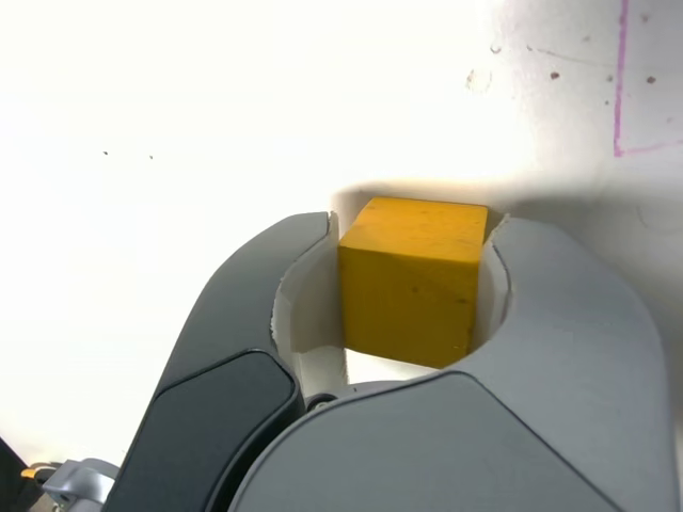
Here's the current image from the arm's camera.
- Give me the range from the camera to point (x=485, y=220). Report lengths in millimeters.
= 127
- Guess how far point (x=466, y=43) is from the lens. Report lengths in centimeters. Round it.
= 12
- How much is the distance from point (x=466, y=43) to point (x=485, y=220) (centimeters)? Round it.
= 5
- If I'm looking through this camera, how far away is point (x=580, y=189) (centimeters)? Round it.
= 13
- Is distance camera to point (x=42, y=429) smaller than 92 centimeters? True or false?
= true
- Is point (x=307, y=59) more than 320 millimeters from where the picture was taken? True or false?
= false
